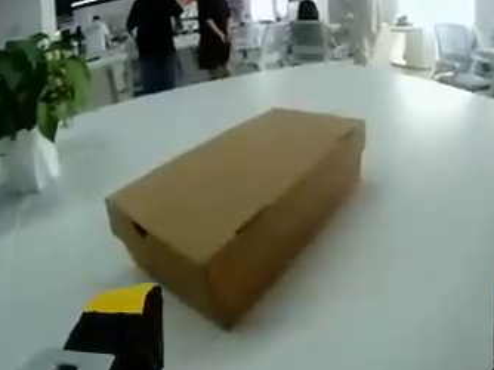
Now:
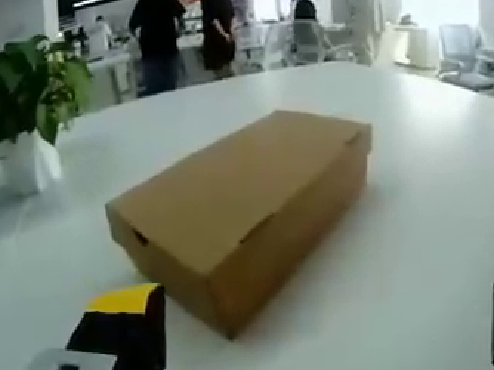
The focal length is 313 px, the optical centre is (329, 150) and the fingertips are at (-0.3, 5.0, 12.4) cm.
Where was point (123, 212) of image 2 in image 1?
[122, 205]
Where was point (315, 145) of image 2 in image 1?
[309, 141]
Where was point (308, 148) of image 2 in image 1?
[302, 144]
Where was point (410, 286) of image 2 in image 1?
[403, 280]
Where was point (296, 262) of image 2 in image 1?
[288, 257]
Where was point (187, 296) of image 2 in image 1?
[183, 288]
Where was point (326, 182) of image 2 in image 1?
[317, 178]
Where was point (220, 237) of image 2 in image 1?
[217, 228]
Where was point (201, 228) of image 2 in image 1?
[199, 220]
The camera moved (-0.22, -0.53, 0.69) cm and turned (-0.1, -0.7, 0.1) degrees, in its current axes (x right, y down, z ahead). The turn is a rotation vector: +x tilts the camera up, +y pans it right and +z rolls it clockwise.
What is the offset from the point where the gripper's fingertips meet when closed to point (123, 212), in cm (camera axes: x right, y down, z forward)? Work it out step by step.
Same point in image 1: (122, 205)
Lens distortion: too large to triangulate
Depth by eye ≈ 23.4 cm
Right of the camera ≈ -18.6 cm
Down from the camera ≈ 5.6 cm
From the fingertips = (right, down, depth) − fingertips = (-18.6, 5.6, 23.4) − (-0.3, 5.0, 12.4) = (-18.3, 0.6, 11.0) cm
Between the fingers? no
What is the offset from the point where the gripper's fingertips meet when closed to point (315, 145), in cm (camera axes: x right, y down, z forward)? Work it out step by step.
Same point in image 1: (309, 141)
Lens distortion: small
With the camera's turn undone = (309, 141) rotated by (0.1, 0.7, -0.1) degrees = (313, 140)
Shift in y = 140 − 145 = -5 px, too small to triangulate
Depth by eye ≈ 35.5 cm
Right of the camera = (x − centre x) × depth ÷ focal length = (315 − 329) × 35.5 ÷ 313 = -1.6 cm
Down from the camera = (y − centre y) × depth ÷ focal length = (145 − 150) × 35.5 ÷ 313 = -0.6 cm
From the fingertips = (right, down, depth) − fingertips = (-1.6, -0.6, 35.5) − (-0.3, 5.0, 12.4) = (-1.3, -5.6, 23.1) cm
Between the fingers? no
